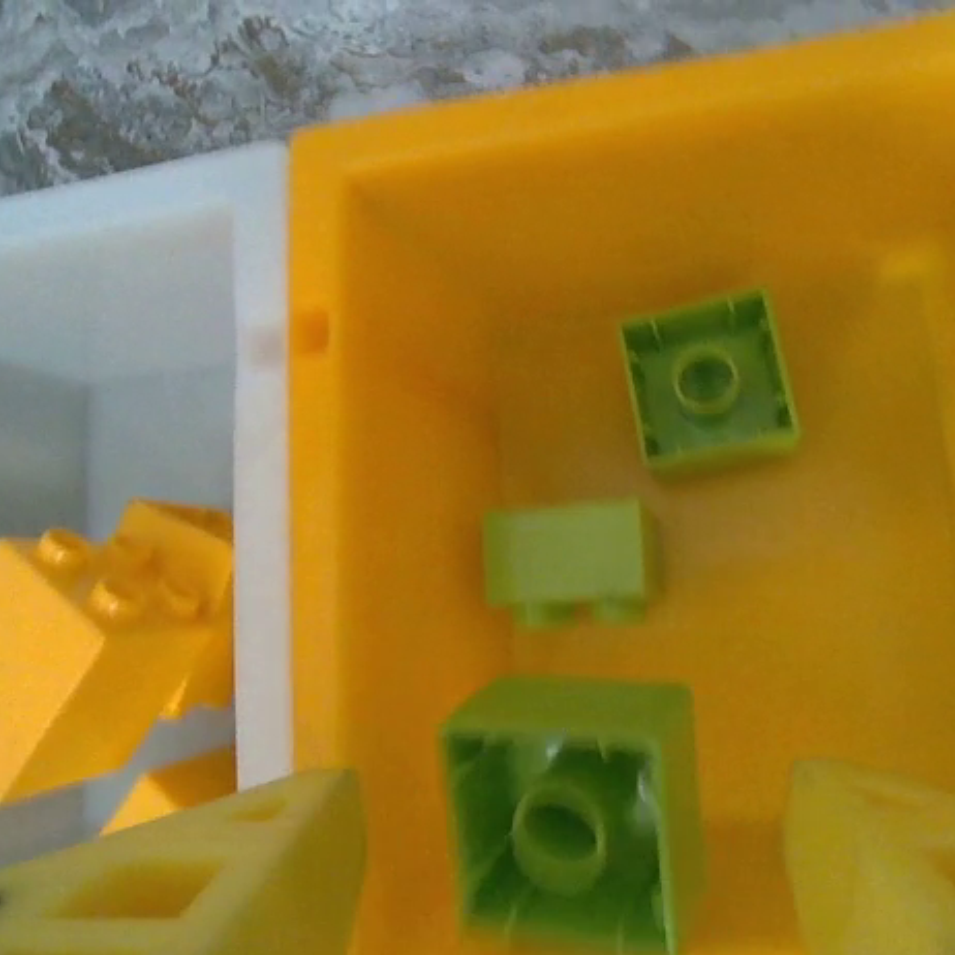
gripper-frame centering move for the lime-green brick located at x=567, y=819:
0.1 centimetres to the left, then 2.6 centimetres down
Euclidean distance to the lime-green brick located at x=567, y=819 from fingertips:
3.3 centimetres
